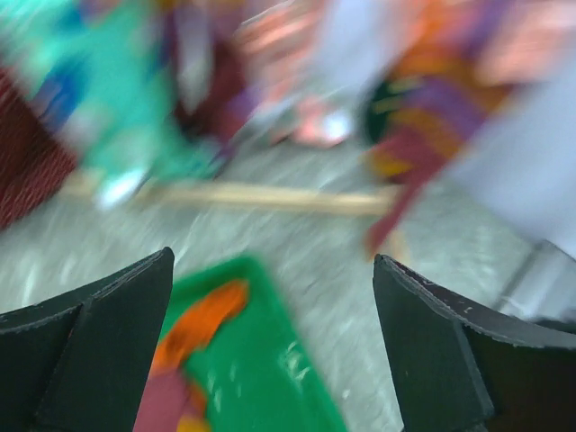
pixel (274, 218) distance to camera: 54.9 centimeters
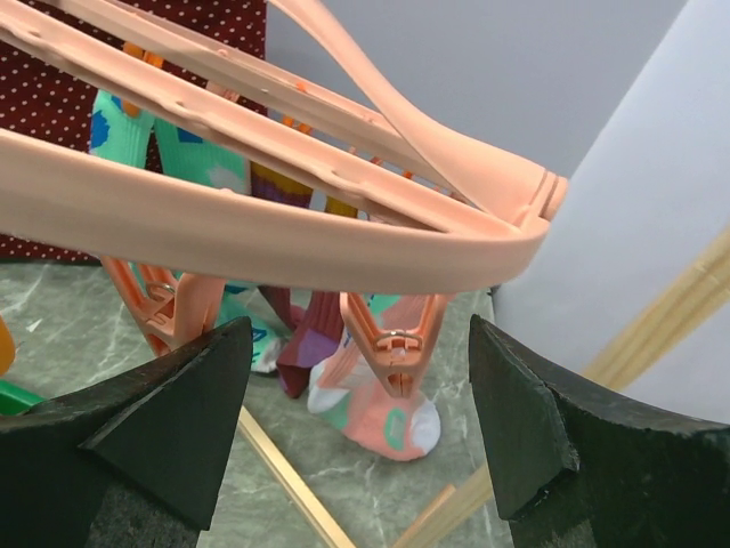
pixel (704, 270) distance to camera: 13.0 centimeters
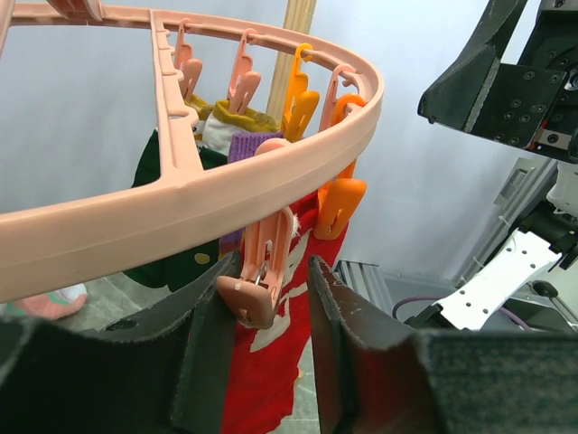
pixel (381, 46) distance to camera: 54.7 centimeters
